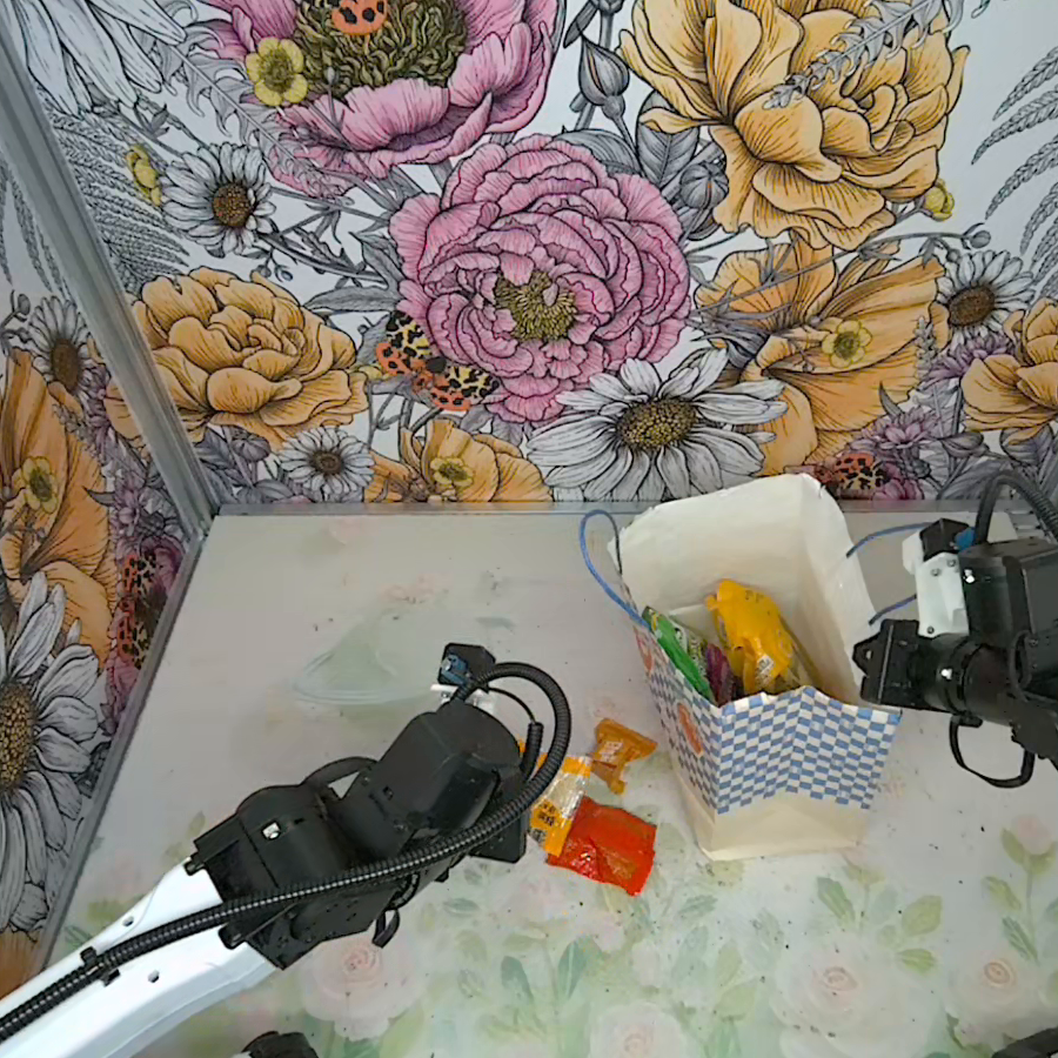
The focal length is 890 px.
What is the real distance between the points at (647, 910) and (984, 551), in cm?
49.3
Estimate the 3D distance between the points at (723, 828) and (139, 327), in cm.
86.3
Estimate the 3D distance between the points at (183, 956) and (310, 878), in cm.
6.7
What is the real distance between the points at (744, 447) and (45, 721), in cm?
88.0
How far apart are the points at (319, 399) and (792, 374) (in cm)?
59.6
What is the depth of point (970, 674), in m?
0.619
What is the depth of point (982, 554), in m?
0.588
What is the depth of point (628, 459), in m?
1.208
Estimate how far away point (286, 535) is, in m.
1.208
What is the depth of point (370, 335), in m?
1.060
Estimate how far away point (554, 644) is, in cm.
109.8
